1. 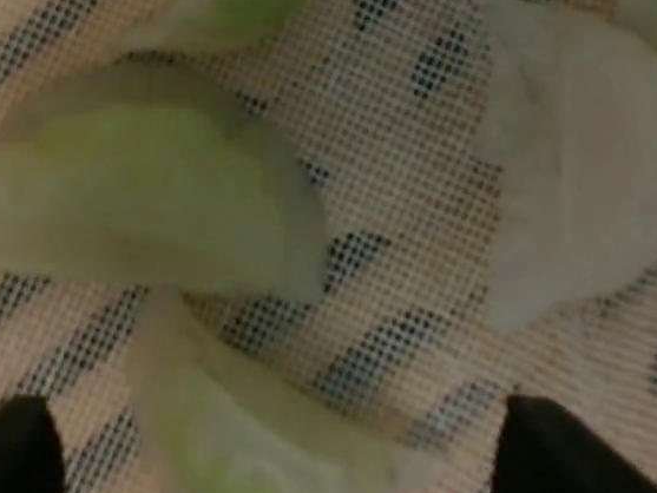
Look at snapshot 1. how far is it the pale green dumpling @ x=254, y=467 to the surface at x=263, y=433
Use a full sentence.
The Euclidean distance from the pale green dumpling @ x=254, y=467 to the surface at x=263, y=433 measures 0.005 meters.
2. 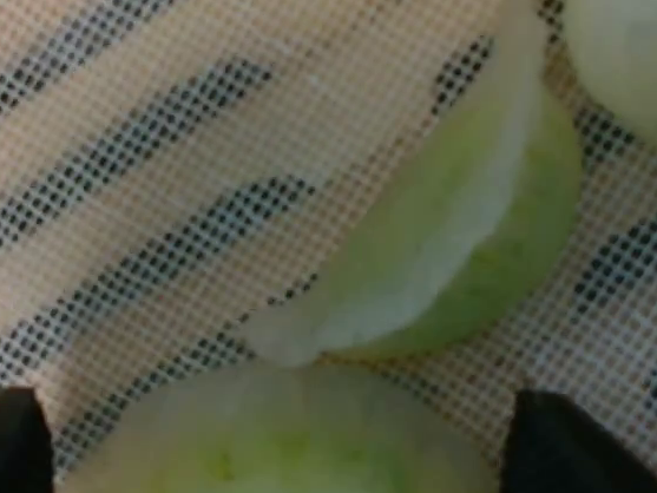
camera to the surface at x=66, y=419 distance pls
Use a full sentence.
In camera coordinates, the surface at x=66, y=419 has a depth of 0.119 meters.
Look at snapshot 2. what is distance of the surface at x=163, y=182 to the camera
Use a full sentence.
The estimated depth of the surface at x=163, y=182 from the camera is 0.117 meters.
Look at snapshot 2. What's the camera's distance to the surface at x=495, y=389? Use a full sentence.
The camera sees the surface at x=495, y=389 at a depth of 0.112 meters.
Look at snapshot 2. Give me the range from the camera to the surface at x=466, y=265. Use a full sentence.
The camera sees the surface at x=466, y=265 at a depth of 0.101 meters.
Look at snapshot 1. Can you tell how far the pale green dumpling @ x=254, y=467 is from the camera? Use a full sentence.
From the lens, the pale green dumpling @ x=254, y=467 is about 0.142 meters away.
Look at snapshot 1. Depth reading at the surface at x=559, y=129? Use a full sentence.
Looking through the camera, the surface at x=559, y=129 is about 0.145 meters away.
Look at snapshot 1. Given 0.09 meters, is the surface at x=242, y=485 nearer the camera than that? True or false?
False
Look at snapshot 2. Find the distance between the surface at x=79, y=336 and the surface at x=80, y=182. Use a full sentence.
Measured in 3D, the distance from the surface at x=79, y=336 to the surface at x=80, y=182 is 0.017 meters.
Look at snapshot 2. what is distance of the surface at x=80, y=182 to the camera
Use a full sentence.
From the look of it, the surface at x=80, y=182 is 0.118 meters from the camera.
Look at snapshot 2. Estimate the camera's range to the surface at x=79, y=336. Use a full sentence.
In camera coordinates, the surface at x=79, y=336 has a depth of 0.119 meters.
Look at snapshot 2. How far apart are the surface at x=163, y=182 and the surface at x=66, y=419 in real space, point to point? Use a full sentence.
In the real scene, the surface at x=163, y=182 and the surface at x=66, y=419 are separated by 0.029 meters, point to point.
